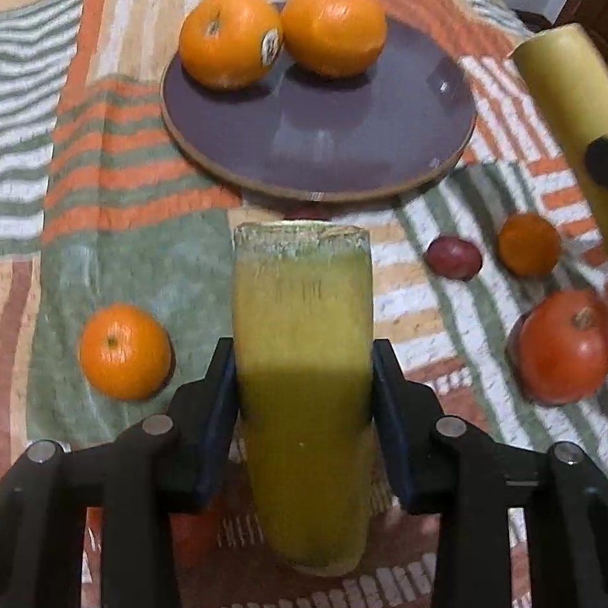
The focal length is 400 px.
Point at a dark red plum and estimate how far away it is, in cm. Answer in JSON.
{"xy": [452, 257], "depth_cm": 17.9}
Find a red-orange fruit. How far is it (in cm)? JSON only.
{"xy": [563, 347], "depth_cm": 13.6}
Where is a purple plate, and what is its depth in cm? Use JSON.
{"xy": [338, 142], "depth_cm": 22.2}
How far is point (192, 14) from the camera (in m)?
0.203
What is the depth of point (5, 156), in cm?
20.0
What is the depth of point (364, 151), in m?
0.218
